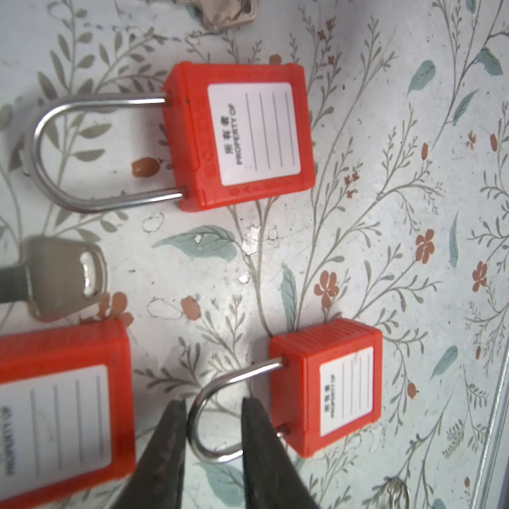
If the key at (x=56, y=278) were spun around to face directly away from the padlock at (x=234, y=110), which side of the picture would it be facing, left or right?
left

In top-left-origin pixel coordinates, is the y of the key at (x=56, y=278) minus the y of the padlock negative or positive?
positive

If you cut the photo vertically between the key at (x=56, y=278) and the padlock, would the padlock be on the left-hand piece?
no

If you pan a magnifier downward starting at the photo's top edge, which of the padlock or the key at (x=56, y=278) does it pass over first?
the padlock

